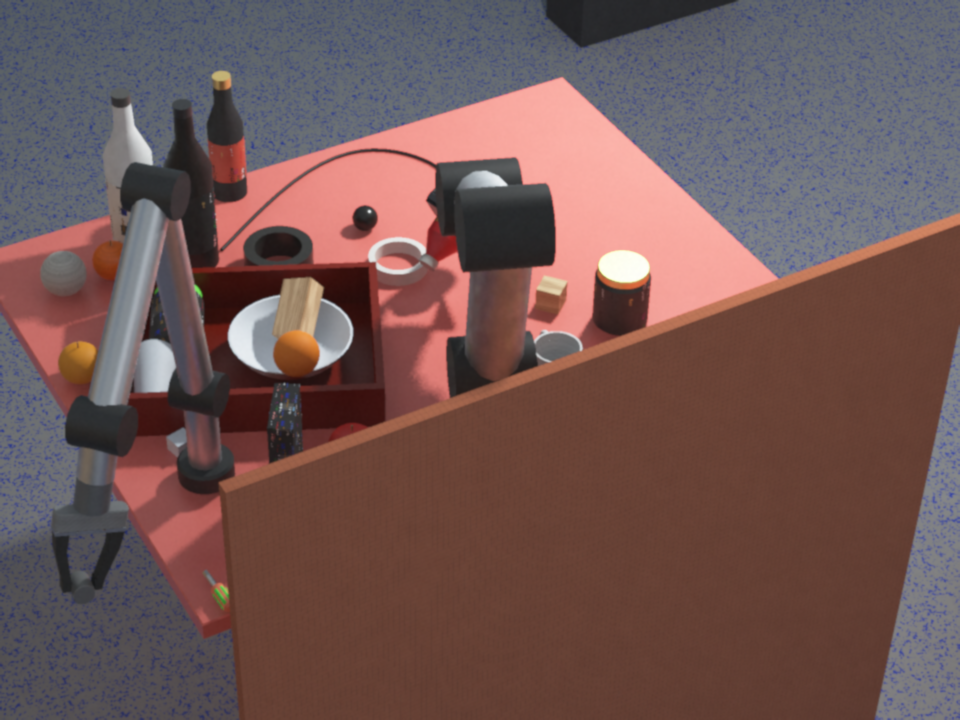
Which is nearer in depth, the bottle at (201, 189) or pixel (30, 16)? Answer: From the camera's viewpoint, the closer of the bottle at (201, 189) and pixel (30, 16) is the bottle at (201, 189).
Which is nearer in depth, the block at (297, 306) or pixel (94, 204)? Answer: From the camera's viewpoint, the closer of the block at (297, 306) and pixel (94, 204) is the block at (297, 306).
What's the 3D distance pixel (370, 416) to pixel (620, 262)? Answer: The Euclidean distance from pixel (370, 416) to pixel (620, 262) measures 0.47 m.
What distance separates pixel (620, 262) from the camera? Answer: Pixel (620, 262) appears at a camera distance of 3.25 m.
